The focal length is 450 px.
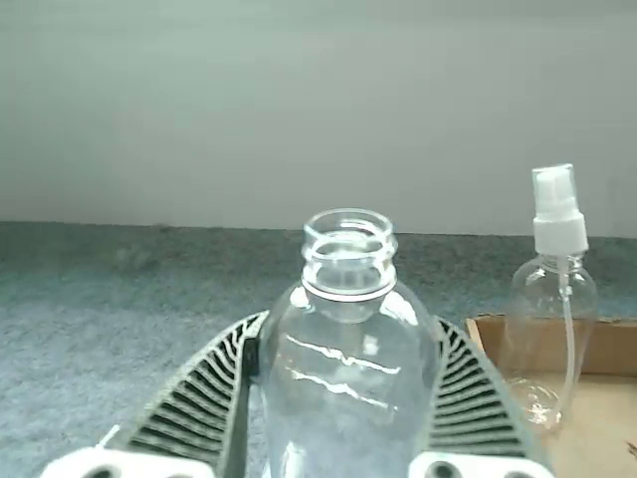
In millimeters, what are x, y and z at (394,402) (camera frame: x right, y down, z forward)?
(16, 39, 108)

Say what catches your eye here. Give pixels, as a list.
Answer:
- clear bottle [347, 339]

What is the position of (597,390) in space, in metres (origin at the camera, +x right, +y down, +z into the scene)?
(0.167, 0.094, 0.281)

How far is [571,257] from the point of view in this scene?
0.22 meters

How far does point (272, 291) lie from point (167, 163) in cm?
20.0

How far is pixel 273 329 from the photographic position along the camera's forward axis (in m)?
0.12

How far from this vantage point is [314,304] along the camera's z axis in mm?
112

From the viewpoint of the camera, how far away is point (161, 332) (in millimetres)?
349

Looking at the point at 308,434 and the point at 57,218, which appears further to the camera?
the point at 57,218

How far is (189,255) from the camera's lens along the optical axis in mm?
458

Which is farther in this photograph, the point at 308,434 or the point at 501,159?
the point at 501,159

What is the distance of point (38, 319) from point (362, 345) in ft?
1.19

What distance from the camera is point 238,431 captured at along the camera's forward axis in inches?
3.59

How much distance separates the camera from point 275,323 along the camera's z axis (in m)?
0.12

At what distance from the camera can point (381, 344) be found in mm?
109

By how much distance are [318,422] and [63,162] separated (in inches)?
20.09

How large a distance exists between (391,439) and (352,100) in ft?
1.20

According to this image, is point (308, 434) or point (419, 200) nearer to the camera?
point (308, 434)
